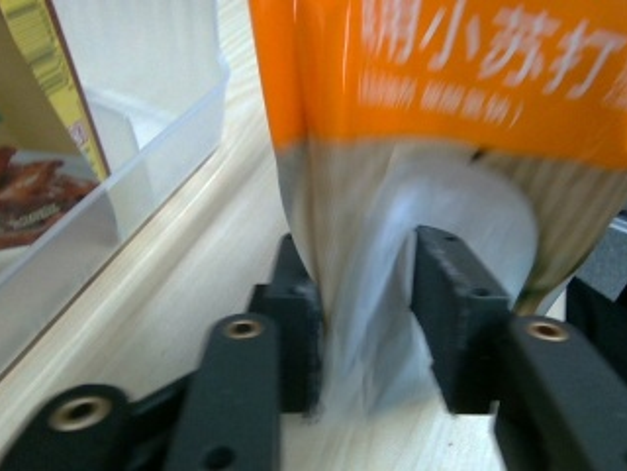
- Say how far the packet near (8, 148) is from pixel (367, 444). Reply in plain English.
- They're about 6.5 inches apart.
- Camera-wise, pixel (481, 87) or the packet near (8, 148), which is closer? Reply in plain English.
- Pixel (481, 87) is in front.
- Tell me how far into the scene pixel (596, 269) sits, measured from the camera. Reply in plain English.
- Roughly 44.6 inches.
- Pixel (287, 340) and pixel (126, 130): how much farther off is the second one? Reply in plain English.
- Just about 7.6 inches.
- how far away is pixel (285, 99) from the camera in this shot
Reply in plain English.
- 3.4 inches or so.
